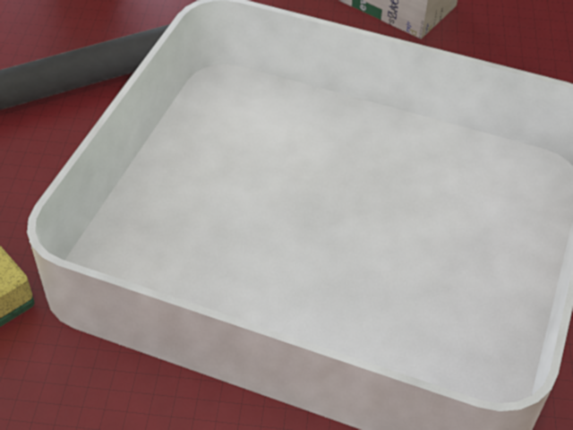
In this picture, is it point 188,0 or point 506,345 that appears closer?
point 506,345

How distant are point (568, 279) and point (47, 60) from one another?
0.36m

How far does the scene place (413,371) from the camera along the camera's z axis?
49.2cm

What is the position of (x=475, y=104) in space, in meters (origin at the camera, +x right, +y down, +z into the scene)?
(0.122, -0.071, 0.596)

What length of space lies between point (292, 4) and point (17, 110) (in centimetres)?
22.1

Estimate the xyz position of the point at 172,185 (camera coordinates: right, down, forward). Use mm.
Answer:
(-71, -18, 573)

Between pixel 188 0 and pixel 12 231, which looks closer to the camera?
pixel 12 231

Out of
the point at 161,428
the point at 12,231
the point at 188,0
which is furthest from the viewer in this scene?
the point at 188,0

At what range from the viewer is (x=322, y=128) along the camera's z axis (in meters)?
0.61

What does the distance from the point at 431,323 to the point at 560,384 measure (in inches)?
2.94

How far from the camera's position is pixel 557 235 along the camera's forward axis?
55.5 centimetres

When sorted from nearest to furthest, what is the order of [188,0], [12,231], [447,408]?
[447,408], [12,231], [188,0]

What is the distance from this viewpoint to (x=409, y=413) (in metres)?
0.44

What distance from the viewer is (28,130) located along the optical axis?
0.61 m

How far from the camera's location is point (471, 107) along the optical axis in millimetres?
599

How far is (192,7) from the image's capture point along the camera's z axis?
60.2 centimetres

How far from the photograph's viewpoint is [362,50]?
0.60 meters

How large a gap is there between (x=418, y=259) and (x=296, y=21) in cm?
17.7

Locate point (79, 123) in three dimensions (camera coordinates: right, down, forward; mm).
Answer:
(-137, -61, 612)

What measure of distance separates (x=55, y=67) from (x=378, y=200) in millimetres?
230

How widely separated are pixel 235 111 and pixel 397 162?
114mm

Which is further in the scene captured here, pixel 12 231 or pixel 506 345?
pixel 12 231

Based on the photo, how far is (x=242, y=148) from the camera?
0.60 meters
